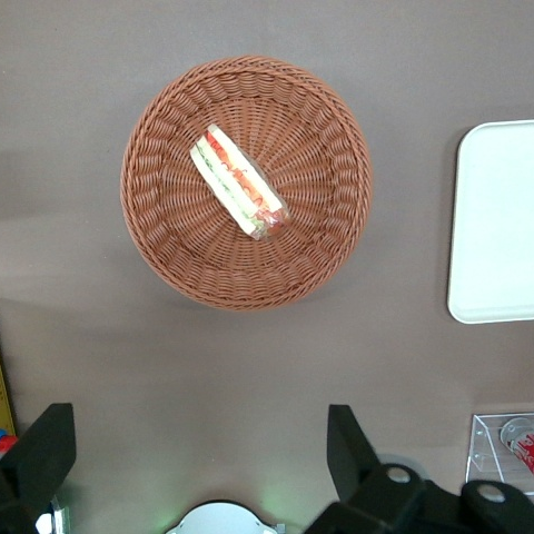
Claim one: the sandwich near <236, 183> is longer than the basket near <157, 246>. Claim two: the sandwich near <236, 183> is shorter than the basket near <157, 246>. Which one can be rejected, claim two or claim one?
Claim one
For a person standing where the camera is and facing the same way, which hand, left or right, is nearer to the tray near <523, 223>?
Right
Set down on a tray, which would leave more free space on it, the sandwich near <236, 183> or the basket near <157, 246>?
The sandwich
